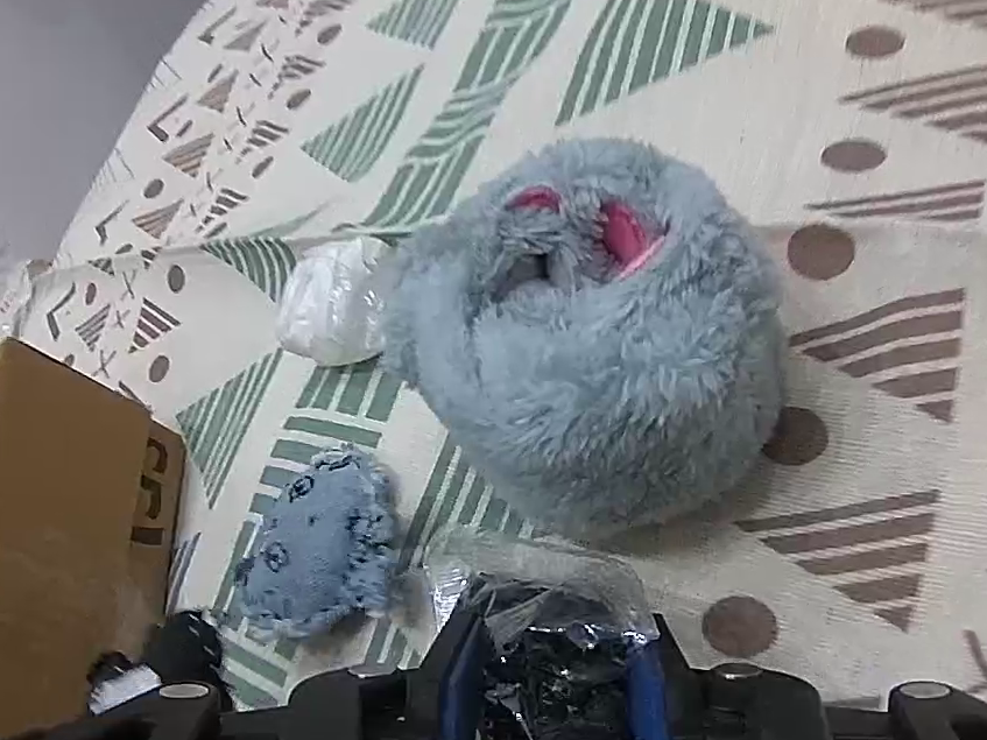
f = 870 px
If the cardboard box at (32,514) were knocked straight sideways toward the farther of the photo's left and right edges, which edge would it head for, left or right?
right

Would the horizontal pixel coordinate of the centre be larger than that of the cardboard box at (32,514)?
yes

